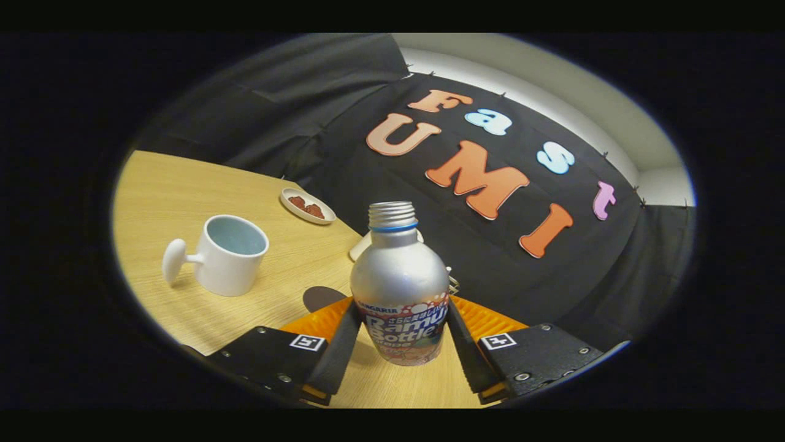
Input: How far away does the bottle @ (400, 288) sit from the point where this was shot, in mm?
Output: Roughly 101 mm
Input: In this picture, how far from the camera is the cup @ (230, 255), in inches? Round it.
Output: Roughly 4 in
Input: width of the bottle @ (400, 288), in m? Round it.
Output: Roughly 0.06 m
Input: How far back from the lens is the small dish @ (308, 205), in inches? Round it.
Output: Roughly 22 in
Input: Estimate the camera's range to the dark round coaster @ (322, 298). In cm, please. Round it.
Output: Roughly 29 cm
